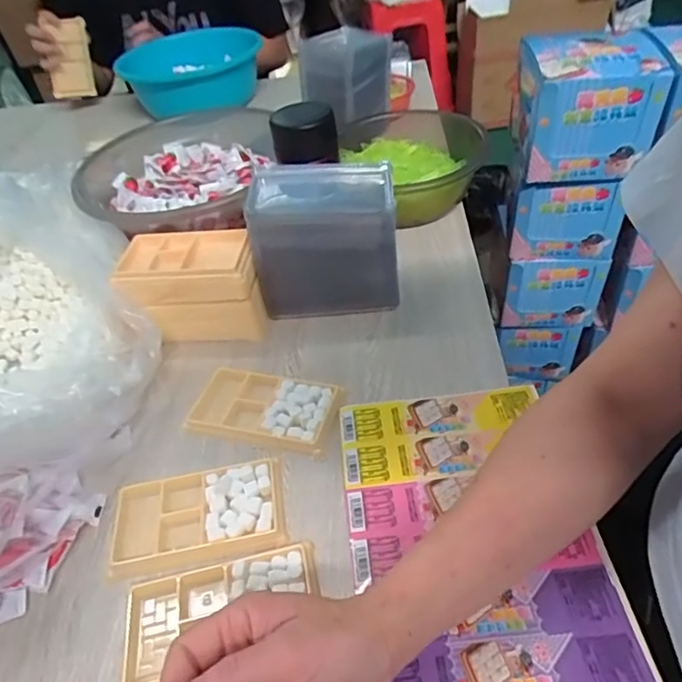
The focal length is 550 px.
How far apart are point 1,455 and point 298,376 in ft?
0.815

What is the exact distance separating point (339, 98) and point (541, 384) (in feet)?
1.989

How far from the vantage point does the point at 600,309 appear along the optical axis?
886 millimetres

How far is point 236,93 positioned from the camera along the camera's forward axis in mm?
1148

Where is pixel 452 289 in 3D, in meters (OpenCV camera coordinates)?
(0.122, -0.056, 0.602)

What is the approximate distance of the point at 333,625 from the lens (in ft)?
0.905

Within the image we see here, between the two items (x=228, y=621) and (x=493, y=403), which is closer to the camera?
(x=228, y=621)

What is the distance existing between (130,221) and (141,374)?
20.9 cm

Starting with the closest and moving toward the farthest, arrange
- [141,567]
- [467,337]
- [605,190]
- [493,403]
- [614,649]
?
[614,649] < [141,567] < [493,403] < [467,337] < [605,190]

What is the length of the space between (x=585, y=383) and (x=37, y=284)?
1.935ft

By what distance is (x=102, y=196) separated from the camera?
764mm

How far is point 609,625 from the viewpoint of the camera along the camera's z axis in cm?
34.6

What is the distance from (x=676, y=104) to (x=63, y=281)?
2.474 ft

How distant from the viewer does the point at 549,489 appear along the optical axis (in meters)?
0.334

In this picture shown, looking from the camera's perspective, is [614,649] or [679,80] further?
[679,80]

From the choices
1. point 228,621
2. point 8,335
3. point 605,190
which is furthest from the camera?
point 605,190

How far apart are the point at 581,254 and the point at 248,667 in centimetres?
74.4

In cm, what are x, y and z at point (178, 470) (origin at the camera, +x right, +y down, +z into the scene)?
(-14.3, 11.4, 48.5)

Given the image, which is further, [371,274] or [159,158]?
[159,158]

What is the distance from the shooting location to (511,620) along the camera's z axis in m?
0.353

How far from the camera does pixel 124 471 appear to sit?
1.560 ft

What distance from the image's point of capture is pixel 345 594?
14.88 inches

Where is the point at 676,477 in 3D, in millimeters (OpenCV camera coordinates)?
(238, 97, 390)
